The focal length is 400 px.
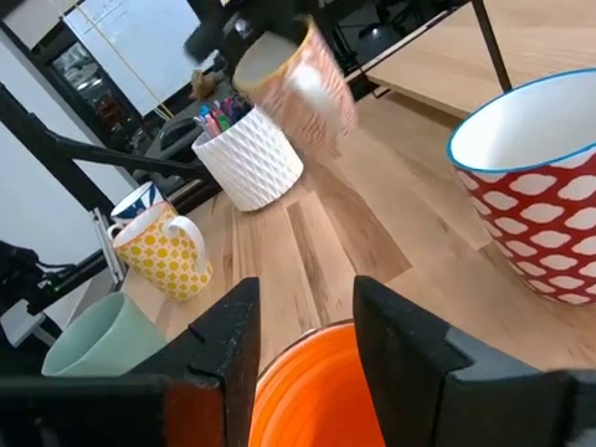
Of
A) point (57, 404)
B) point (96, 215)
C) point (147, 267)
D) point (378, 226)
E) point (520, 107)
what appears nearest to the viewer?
point (57, 404)

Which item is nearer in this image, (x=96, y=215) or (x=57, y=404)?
(x=57, y=404)

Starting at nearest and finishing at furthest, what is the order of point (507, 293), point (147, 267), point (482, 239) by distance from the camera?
point (507, 293) → point (482, 239) → point (147, 267)

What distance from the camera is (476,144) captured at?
0.767 feet

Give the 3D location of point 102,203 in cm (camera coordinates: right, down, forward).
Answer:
(-36.3, -3.8, 72.6)

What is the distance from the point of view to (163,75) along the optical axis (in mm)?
2981

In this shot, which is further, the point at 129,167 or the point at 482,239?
the point at 129,167

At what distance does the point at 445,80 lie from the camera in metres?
0.466

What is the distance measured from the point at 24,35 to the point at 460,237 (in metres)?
3.762

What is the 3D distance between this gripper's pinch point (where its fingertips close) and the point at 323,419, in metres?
0.103

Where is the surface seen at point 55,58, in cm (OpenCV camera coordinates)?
(-190.4, -129.1, 303.2)

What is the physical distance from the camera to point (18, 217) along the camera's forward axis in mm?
2432

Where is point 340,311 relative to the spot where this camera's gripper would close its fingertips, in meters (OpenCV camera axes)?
(0.031, 0.053, 0.225)

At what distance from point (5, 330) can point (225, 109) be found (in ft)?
2.955

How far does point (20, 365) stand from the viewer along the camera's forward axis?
3.811ft

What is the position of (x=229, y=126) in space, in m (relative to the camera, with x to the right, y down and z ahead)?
(-0.097, -0.136, 0.559)

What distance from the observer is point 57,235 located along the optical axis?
2.614 meters

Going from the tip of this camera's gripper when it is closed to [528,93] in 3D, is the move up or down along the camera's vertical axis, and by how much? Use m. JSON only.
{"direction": "up", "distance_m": 0.091}

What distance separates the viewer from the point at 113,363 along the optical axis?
0.308 m

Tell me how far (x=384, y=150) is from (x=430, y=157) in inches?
3.16

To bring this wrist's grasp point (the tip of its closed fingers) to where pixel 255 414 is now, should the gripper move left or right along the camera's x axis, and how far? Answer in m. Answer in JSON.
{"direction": "left", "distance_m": 0.021}

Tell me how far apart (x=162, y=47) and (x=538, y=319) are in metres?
3.182

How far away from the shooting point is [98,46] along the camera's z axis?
2.888 m

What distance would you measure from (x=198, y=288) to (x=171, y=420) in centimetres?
47.4

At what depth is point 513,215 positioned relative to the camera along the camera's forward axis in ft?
0.663

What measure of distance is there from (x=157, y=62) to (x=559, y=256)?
3.212 meters

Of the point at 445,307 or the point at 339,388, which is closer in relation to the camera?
the point at 339,388
